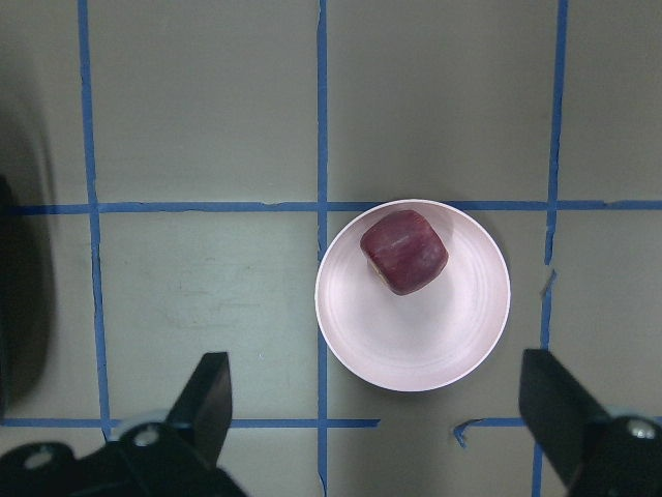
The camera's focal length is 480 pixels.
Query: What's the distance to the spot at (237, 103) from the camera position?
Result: 48.9 centimetres
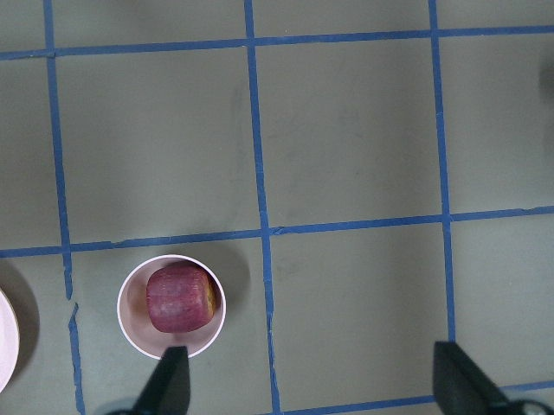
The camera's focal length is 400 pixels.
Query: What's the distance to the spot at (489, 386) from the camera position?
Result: 11.5 centimetres
